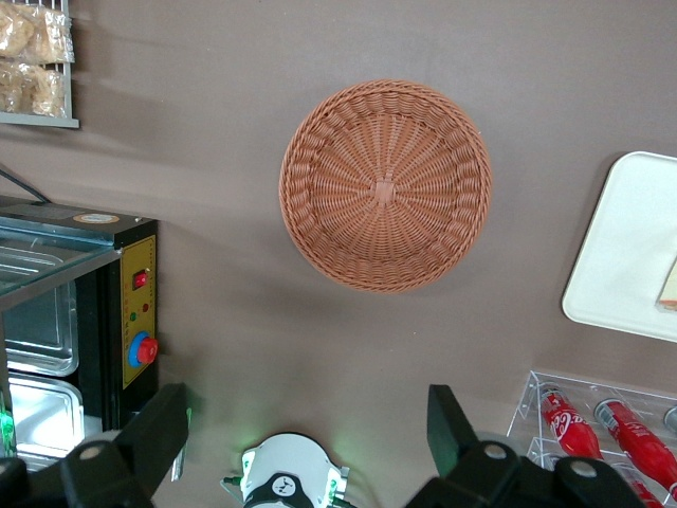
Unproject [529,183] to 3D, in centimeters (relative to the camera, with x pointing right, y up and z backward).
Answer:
(27.7, 11.2, -60.3)

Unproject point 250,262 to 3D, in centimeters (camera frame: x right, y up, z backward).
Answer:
(-15.0, -0.6, -67.5)

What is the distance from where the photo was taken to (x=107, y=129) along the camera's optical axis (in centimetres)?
63.5

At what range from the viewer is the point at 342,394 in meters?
0.727

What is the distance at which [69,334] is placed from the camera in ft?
2.004

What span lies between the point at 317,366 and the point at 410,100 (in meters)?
0.455

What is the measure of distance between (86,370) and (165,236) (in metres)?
0.232

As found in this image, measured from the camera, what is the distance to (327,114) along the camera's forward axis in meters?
0.561

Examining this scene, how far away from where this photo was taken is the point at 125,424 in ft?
2.166

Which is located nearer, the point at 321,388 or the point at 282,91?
the point at 282,91

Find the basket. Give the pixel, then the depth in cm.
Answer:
[384, 183], 60.8 cm

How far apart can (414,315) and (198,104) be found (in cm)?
47.1

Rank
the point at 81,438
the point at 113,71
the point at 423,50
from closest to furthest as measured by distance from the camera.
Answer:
1. the point at 423,50
2. the point at 113,71
3. the point at 81,438

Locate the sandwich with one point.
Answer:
(669, 288)

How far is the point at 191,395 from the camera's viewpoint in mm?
756

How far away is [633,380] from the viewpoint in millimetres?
673

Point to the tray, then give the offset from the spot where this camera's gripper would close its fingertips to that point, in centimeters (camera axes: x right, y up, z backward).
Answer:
(624, 254), offset (44.1, 6.0, -45.3)

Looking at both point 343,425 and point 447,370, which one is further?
point 343,425

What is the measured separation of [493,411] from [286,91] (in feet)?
2.051

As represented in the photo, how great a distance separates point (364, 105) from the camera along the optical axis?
56.3 cm
